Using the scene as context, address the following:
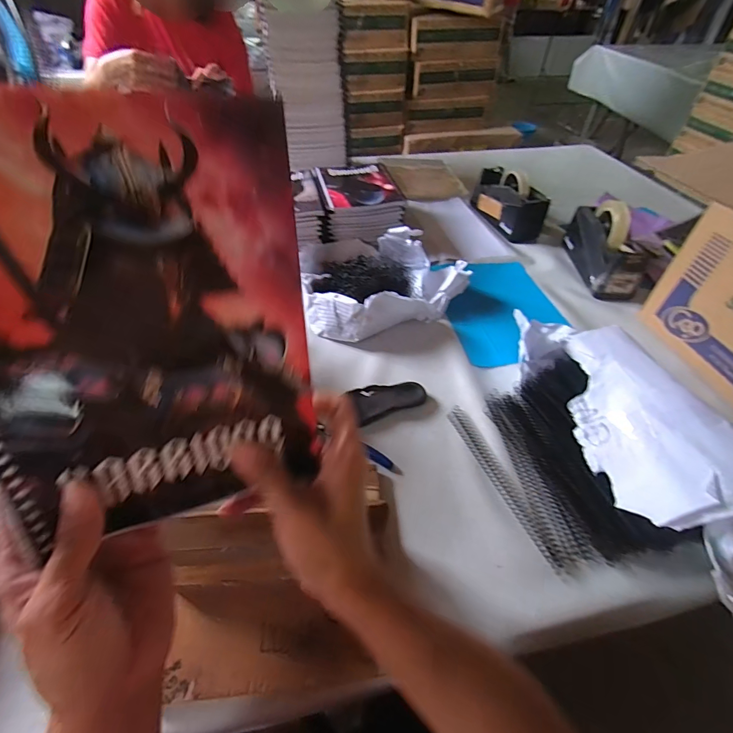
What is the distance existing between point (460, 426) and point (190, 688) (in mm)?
389

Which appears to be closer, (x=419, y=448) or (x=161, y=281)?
(x=161, y=281)

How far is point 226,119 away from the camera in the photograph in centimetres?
15.6

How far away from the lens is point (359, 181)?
2.642 feet

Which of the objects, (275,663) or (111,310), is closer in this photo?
(111,310)

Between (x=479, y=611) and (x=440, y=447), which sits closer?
(x=479, y=611)

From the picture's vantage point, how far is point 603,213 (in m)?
0.739

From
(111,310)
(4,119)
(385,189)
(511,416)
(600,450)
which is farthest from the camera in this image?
(385,189)

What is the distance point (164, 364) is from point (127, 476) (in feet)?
0.208

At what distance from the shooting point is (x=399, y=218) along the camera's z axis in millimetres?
778

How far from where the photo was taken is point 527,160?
126.7 cm

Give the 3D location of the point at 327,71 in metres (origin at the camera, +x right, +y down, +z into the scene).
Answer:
(-0.083, -0.631, 0.825)

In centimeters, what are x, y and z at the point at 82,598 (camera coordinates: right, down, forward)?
(-12.9, 10.5, 17.5)

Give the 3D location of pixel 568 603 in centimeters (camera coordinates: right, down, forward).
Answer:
(20.1, 23.7, 38.6)

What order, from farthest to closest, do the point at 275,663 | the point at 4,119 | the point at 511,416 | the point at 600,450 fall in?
1. the point at 511,416
2. the point at 600,450
3. the point at 275,663
4. the point at 4,119

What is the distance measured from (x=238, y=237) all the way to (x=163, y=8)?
53.73 inches

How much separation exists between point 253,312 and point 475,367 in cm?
45.7

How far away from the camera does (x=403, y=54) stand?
1539mm

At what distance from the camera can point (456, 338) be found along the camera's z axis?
632 mm

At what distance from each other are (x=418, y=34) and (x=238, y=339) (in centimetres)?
184.3

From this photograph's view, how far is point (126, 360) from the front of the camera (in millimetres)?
180

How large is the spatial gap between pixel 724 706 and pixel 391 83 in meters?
2.032

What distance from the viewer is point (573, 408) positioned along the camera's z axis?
0.483 m
